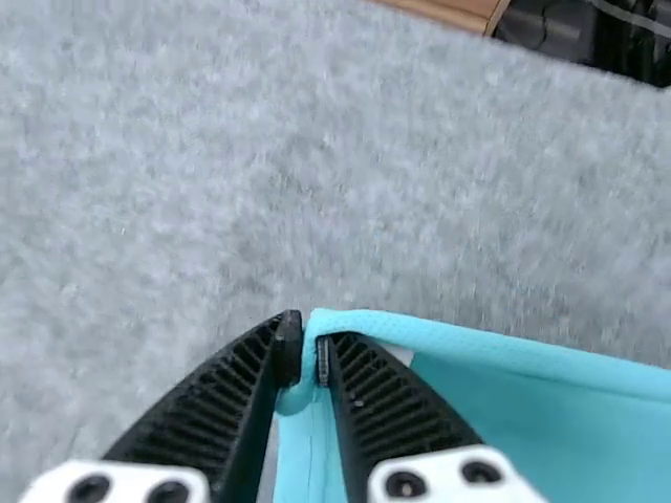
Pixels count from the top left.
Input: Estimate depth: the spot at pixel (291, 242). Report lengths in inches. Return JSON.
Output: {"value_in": 8.1}
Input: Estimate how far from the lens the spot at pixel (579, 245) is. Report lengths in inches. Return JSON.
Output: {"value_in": 8.3}
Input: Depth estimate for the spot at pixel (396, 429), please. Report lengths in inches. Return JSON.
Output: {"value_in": 3.4}
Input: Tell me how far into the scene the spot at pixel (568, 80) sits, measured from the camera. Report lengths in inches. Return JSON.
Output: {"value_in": 9.3}
